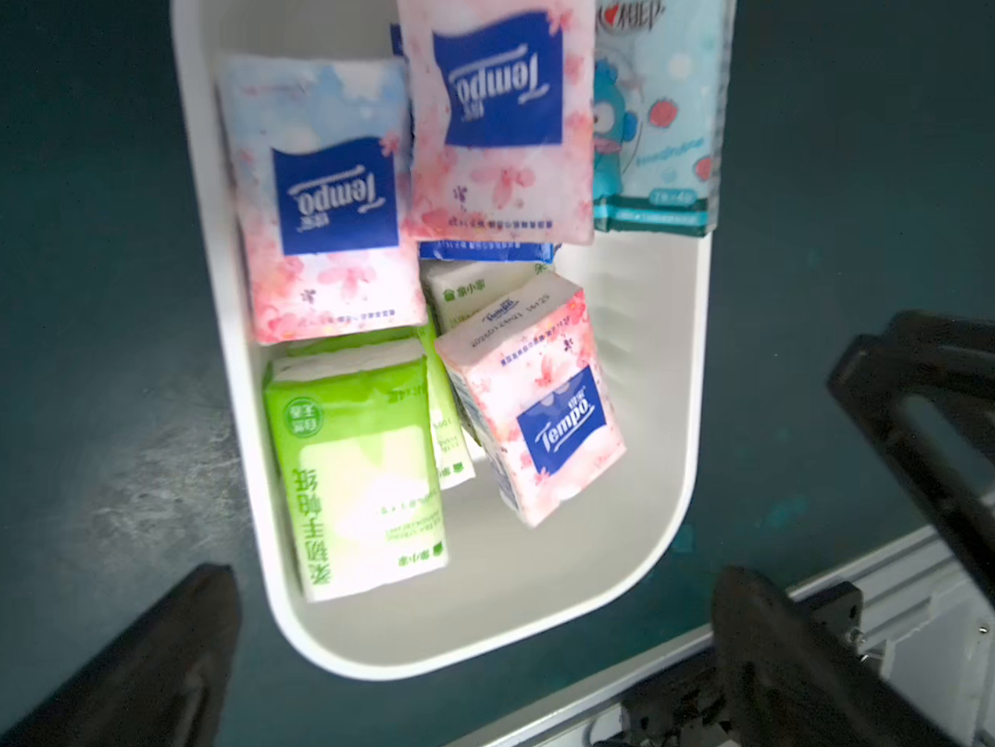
(1) If the pink Tempo pack at <493, 82> were pushed straight toward the teal pack at <661, 99>, which way would it move from the camera's view, right or left?
Solution: right
(2) Suppose the lens faces south horizontally: is the teal pack at <661, 99> more to the east or west of the image centre?
Solution: west
